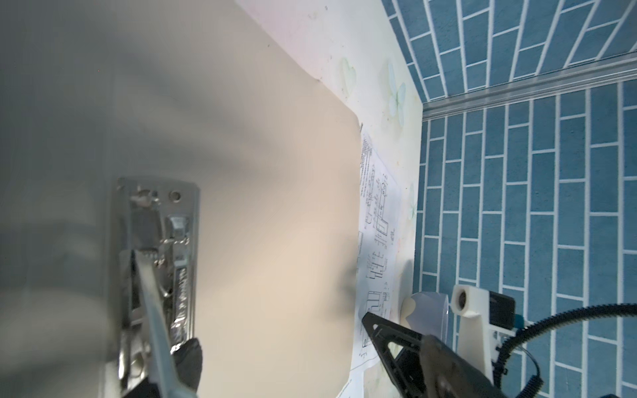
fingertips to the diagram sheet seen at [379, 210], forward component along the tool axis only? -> Along the tool axis, the diagram sheet seen at [379, 210] sits beyond the tool tip by 24.8 centimeters.
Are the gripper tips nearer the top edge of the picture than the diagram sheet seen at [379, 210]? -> No.
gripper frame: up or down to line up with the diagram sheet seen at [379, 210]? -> To aim directly at the diagram sheet seen at [379, 210], the end effector must shift, in its own frame, down.
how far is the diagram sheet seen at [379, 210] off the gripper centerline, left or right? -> With respect to the gripper tips, the lateral displacement of the diagram sheet seen at [379, 210] is 11.1 centimeters to the right.
